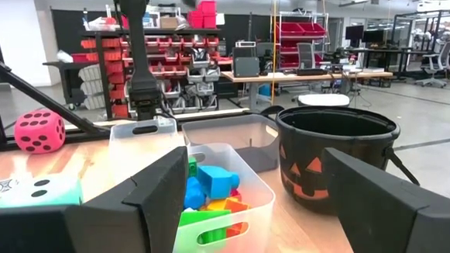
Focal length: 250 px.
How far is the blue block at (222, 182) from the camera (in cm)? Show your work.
True size ~ 5.8 cm
Edge pixels: (199, 182), (238, 182)
Size in pixels = 238 - 199 = 39 px
Distance = focal length * true size / size in pixels = 250 * 5.8 / 39 = 37.2 cm
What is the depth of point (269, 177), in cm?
48.1
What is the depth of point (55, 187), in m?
0.308
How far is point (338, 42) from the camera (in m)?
5.036
